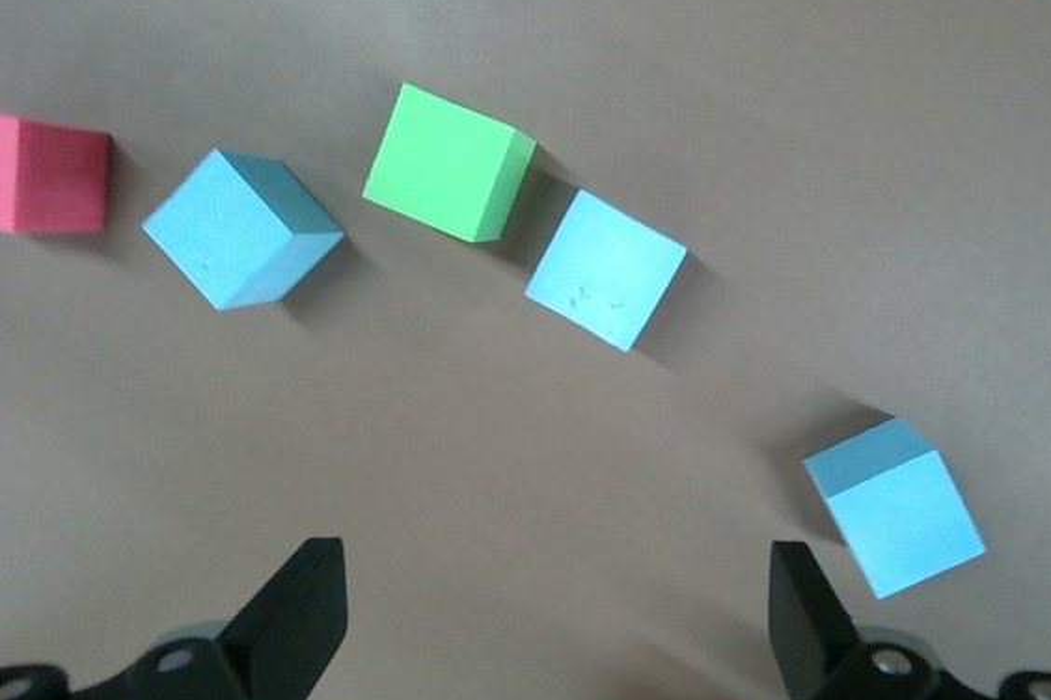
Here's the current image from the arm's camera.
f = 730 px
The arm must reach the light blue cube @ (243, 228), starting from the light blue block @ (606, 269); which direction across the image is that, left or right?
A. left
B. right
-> A. left
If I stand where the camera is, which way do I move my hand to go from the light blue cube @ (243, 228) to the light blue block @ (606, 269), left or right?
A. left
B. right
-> B. right
